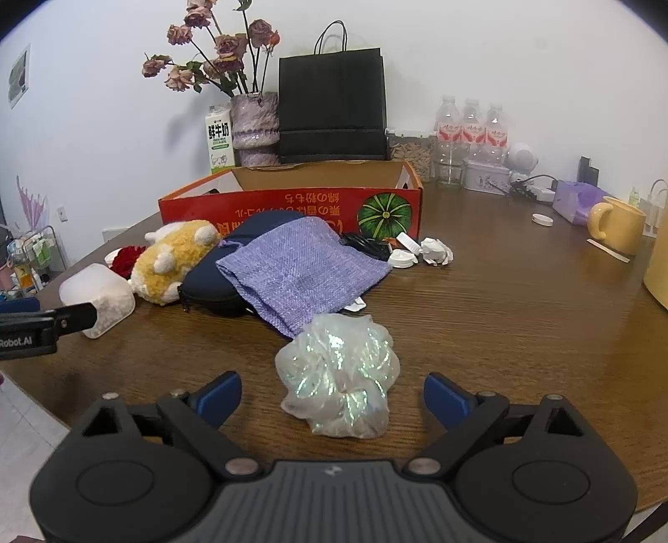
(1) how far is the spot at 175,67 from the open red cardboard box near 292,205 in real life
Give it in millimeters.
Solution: ~600 mm.
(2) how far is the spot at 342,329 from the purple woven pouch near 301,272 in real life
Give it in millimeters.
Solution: ~107 mm.
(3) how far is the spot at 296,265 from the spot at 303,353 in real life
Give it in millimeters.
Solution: ~113 mm.
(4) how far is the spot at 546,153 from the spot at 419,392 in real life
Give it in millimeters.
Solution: ~830 mm.
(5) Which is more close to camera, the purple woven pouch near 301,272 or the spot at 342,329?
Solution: The spot at 342,329.
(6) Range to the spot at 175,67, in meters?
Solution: ~0.517 m.
